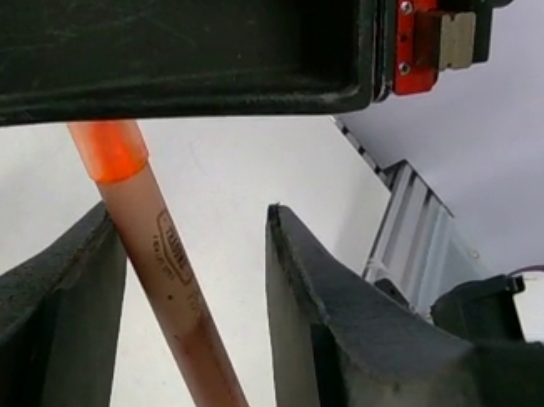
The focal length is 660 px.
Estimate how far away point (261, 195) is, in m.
0.55
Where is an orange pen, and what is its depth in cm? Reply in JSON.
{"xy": [114, 150], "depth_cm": 12.2}
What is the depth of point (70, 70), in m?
0.10
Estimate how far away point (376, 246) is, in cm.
62.8
